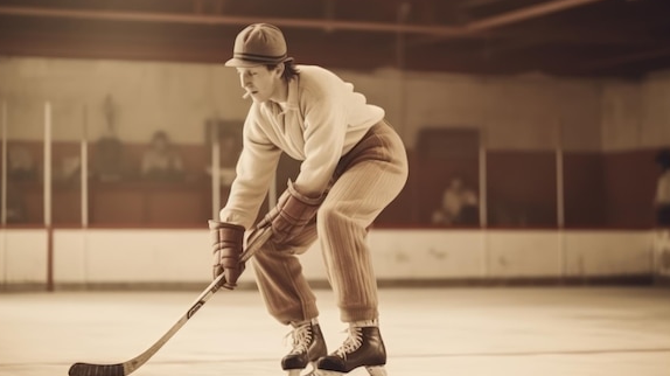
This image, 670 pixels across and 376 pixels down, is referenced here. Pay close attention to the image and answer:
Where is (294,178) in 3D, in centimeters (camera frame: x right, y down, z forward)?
(-57, -14, 1681)

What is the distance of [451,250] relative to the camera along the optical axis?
14132 millimetres

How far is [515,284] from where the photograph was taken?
14.4m

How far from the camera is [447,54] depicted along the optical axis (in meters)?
18.0

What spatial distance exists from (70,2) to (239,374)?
1017cm

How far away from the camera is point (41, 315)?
9160 mm

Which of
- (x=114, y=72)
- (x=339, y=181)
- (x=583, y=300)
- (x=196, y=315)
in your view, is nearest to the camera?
(x=339, y=181)

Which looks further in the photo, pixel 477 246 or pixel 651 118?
pixel 651 118

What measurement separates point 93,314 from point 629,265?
308 inches

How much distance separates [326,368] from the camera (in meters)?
4.46

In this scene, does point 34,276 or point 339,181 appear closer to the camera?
point 339,181

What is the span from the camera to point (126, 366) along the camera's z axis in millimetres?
4847

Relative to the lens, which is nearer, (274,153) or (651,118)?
(274,153)

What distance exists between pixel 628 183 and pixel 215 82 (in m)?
6.91

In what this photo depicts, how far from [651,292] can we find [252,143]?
30.1 ft

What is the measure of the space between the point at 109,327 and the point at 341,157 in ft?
12.5

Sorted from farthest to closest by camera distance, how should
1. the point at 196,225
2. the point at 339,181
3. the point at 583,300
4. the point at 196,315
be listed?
the point at 196,225 > the point at 583,300 > the point at 196,315 > the point at 339,181

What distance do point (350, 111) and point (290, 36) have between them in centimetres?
1206

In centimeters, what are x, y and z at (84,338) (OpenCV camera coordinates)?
(-152, 91, 725)

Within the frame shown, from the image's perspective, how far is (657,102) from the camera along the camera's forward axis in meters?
18.8

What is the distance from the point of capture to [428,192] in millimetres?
18117

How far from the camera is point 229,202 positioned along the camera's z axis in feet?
15.7

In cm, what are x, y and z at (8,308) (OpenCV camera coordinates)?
(-274, 101, 1000)
